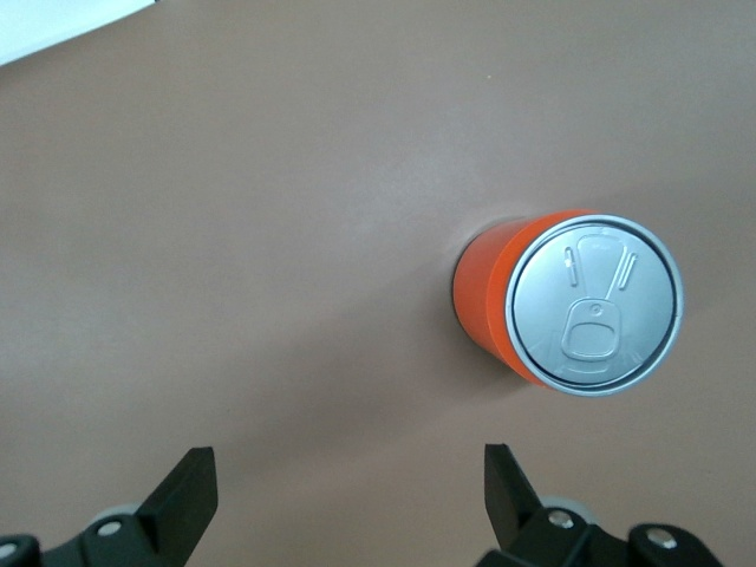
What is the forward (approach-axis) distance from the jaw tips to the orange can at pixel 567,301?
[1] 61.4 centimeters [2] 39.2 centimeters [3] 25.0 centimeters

[3] 25.0 centimeters

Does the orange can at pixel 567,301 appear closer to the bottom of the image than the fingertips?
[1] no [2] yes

[1] no

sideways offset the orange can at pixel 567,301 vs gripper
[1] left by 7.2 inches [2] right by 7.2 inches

[2] right by 7.2 inches

